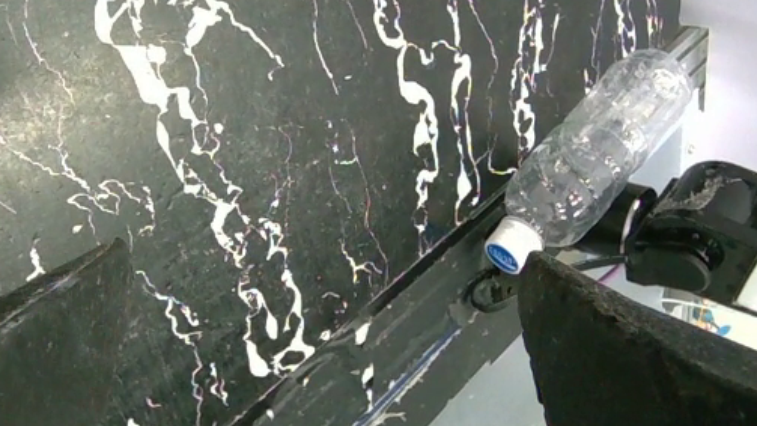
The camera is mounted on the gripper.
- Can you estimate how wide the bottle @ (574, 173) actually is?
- Approximately 6.1cm.
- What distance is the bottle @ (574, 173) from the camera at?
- The camera is 43.8cm from the bottle @ (574, 173).
